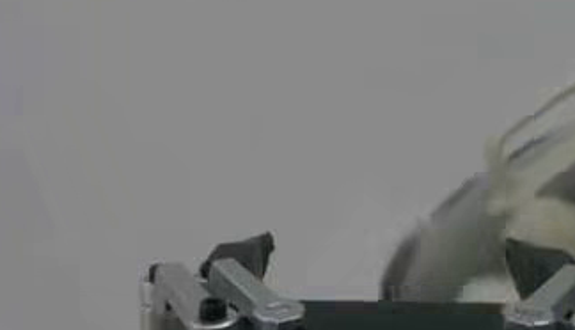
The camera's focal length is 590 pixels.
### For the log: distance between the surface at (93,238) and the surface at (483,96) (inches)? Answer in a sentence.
The distance from the surface at (93,238) to the surface at (483,96) is 20.2 inches.

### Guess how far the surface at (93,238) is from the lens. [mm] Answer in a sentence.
From the lens, the surface at (93,238) is about 760 millimeters away.

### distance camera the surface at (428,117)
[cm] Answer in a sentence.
The depth of the surface at (428,117) is 71.6 centimeters.

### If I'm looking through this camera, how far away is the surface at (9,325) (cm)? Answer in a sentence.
In this image, the depth of the surface at (9,325) is roughly 78.0 centimeters.

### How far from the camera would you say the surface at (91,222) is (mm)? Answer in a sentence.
The surface at (91,222) is at a depth of 757 millimeters.

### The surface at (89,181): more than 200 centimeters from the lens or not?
Nope

